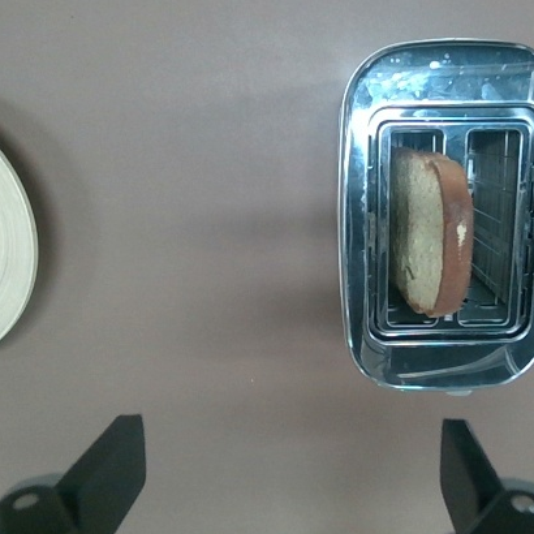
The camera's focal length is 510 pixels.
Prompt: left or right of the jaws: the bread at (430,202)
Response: Right.

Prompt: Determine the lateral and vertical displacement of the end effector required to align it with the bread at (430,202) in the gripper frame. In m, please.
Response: Right by 0.074 m and up by 0.069 m.

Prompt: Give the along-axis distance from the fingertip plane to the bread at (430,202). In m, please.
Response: 0.160 m.

